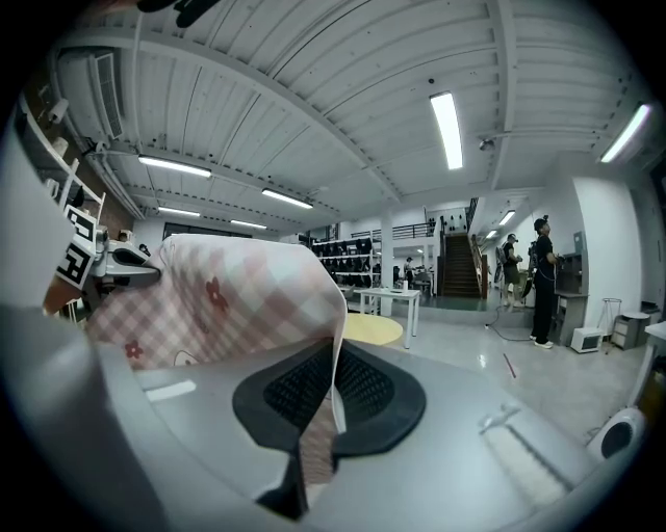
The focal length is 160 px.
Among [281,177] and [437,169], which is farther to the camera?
[281,177]

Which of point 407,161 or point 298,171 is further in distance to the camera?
point 298,171

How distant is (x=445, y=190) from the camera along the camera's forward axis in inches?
105.12

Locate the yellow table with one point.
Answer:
(374, 329)

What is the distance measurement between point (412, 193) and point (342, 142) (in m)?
2.194

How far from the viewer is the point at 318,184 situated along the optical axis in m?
3.095

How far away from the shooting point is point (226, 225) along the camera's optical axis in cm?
558.2

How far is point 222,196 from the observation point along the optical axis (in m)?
3.447

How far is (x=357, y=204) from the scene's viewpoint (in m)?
4.011

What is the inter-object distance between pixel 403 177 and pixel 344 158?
1.183 metres

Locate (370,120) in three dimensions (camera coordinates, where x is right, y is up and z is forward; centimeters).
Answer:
(43.5, 171.0, 145.2)

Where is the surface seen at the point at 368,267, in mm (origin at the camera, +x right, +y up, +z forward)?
(762, -78, 3408)

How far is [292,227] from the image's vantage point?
18.989 feet

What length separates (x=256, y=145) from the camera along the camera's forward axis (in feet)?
6.156

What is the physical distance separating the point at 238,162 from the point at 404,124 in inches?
103.40

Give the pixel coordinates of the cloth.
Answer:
[230,302]

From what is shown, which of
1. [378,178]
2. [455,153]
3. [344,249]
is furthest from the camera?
[344,249]

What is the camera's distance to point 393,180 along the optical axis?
275.0 centimetres

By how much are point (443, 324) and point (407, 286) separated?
62.64 inches
